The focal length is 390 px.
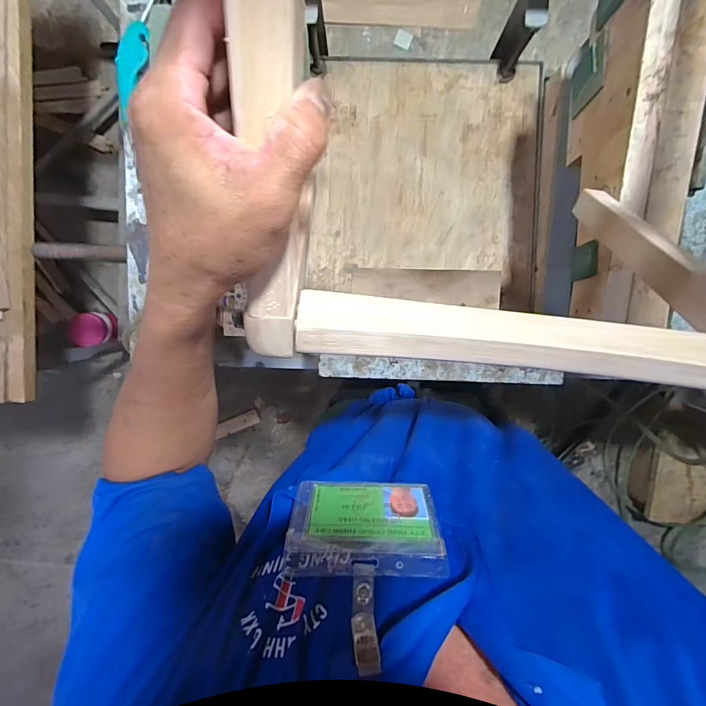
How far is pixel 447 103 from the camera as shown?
106.2cm

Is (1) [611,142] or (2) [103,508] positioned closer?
(2) [103,508]

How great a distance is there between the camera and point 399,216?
1.064 m

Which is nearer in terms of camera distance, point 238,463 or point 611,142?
point 611,142

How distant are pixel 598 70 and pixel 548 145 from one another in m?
0.389

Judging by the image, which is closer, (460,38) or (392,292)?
(392,292)

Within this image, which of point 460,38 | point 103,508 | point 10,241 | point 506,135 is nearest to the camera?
point 103,508

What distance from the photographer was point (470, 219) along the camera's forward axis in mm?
1057

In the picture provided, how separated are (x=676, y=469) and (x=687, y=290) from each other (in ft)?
4.181

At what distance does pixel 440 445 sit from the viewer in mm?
402

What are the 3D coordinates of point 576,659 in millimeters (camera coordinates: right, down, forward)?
(110, 151, 194)

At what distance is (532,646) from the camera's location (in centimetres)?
19.8

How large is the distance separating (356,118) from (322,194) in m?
0.225

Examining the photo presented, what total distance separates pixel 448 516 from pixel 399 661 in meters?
0.109

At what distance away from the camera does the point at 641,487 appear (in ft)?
4.570

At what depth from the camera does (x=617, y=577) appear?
24.9cm

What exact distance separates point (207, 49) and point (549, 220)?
1.011 metres

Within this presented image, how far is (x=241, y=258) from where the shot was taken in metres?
0.201

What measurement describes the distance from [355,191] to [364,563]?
1.011 meters

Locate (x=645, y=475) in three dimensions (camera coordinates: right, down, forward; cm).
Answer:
(102.4, 42.7, 137.6)

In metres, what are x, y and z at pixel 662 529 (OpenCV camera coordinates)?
(1.163, 0.665, 1.480)

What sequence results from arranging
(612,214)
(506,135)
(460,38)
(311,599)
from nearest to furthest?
(311,599) → (612,214) → (506,135) → (460,38)

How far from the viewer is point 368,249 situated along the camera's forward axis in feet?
3.519
